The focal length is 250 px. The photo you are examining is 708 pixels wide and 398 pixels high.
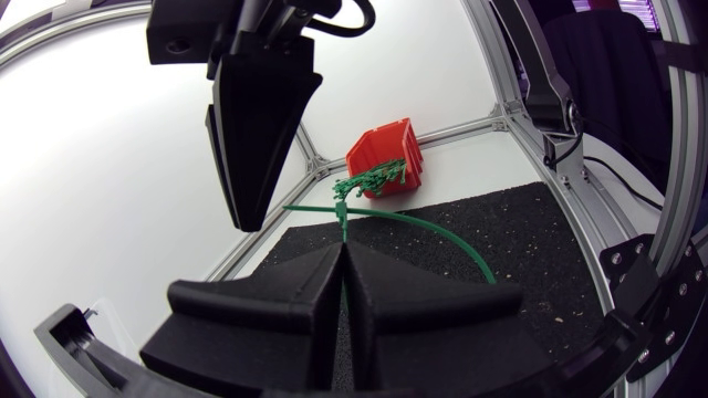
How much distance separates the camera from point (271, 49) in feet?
0.321

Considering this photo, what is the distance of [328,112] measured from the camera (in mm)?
866

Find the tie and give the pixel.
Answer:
(446, 232)

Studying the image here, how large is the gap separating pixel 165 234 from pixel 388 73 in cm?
76.3

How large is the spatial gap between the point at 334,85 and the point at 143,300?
0.831m

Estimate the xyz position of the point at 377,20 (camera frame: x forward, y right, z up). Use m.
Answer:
(0.654, 0.105, 0.491)

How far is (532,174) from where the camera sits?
1.284 feet

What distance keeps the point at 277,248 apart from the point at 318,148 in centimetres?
49.0

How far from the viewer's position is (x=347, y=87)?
2.618ft

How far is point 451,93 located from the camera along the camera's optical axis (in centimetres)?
68.4

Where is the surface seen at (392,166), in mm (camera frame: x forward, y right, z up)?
(616, 121, 34)

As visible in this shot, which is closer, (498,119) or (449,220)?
(449,220)

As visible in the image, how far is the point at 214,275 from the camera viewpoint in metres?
0.499

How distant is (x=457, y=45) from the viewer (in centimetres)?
60.9

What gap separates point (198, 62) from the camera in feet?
0.434

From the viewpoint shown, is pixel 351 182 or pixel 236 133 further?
pixel 351 182

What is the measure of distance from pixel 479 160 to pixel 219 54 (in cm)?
58.2

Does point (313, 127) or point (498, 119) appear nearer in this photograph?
point (498, 119)
